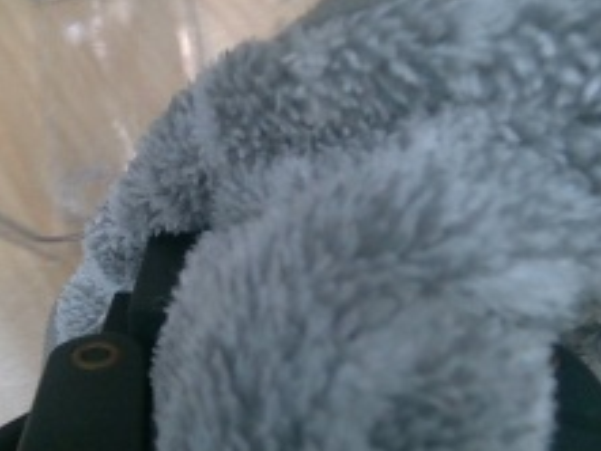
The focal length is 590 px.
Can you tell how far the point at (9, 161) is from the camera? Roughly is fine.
140 millimeters
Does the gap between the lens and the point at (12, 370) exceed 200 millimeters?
no
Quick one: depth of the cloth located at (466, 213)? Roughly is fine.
64 millimeters
